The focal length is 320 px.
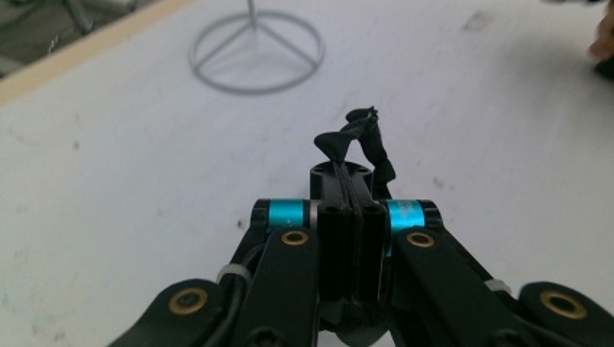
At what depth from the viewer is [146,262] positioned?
0.198 m

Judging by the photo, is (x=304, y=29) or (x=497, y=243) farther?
(x=304, y=29)

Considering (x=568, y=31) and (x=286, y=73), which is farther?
(x=568, y=31)

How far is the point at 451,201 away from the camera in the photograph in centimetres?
22.6

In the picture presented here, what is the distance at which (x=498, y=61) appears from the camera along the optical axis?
0.319 meters

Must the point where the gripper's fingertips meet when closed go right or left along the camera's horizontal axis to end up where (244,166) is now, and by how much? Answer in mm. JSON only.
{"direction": "left", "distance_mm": 58}

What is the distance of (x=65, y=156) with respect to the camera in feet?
0.803

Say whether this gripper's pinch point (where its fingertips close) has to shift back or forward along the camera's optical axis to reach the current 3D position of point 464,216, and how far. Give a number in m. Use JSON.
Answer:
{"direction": "forward", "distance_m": 0.106}

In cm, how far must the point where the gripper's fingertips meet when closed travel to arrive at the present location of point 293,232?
4.1

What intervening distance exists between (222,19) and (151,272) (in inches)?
11.00

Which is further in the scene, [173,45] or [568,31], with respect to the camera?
[568,31]

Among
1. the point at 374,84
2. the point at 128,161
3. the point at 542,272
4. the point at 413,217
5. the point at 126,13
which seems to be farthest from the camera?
the point at 126,13

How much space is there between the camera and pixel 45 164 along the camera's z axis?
24.0 centimetres

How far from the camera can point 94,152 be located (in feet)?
0.812

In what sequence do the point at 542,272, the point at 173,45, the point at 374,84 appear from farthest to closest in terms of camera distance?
the point at 173,45
the point at 374,84
the point at 542,272

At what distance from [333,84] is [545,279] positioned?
0.219 m

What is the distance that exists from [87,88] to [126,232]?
0.164 m

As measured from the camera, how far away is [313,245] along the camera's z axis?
70 mm

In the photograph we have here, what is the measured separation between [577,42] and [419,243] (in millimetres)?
411

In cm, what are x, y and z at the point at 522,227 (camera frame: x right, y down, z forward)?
(14.8, 3.7, 21.5)

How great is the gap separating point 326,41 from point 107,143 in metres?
0.231

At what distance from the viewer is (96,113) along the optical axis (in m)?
0.272

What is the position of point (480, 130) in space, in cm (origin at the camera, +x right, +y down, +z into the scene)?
(14.7, -3.6, 26.5)

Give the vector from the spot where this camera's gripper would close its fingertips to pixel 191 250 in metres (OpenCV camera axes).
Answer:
(-0.084, 0.043, 0.089)

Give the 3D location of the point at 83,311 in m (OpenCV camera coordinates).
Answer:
(-0.130, 0.080, 0.181)

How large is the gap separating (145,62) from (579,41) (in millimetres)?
462

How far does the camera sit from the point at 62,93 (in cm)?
28.5
